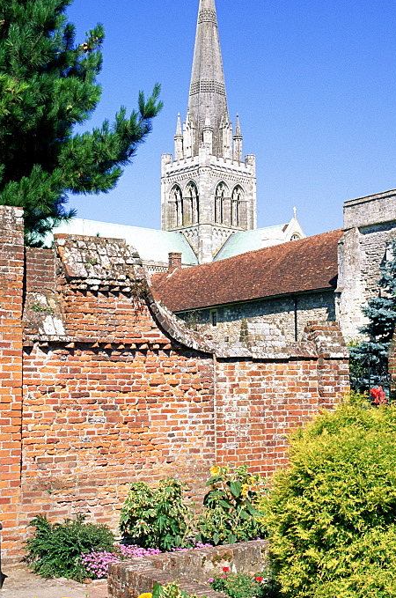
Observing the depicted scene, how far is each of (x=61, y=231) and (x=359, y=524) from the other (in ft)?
155

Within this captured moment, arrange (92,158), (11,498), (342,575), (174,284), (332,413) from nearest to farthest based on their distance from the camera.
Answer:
(342,575) → (332,413) → (11,498) → (92,158) → (174,284)

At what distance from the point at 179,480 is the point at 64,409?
72.2 inches

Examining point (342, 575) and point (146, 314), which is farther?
point (146, 314)

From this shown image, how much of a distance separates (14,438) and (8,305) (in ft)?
4.49

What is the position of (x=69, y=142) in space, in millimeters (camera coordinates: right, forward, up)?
(-2168, 12462, 2654)

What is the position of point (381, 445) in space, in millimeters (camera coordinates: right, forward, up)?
(1224, 4942, -974)

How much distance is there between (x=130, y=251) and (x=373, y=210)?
21.6 m

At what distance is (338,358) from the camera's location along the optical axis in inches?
417

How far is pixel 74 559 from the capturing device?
24.2 ft

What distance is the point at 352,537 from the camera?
476cm

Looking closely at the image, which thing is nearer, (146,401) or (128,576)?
(128,576)

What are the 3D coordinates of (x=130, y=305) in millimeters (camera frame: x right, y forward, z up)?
(-794, 8724, -71)

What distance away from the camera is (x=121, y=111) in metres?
13.1

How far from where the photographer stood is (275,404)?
32.6 feet

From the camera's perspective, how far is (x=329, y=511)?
4.85 m

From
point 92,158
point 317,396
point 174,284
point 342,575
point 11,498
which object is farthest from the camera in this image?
point 174,284

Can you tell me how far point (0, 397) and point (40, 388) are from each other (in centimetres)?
50

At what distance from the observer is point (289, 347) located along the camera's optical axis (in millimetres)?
10143

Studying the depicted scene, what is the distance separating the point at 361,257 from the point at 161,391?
843 inches

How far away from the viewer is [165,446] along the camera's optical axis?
29.5 feet

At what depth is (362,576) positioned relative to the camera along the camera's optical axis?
15.0 feet

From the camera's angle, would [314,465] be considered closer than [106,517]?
Yes
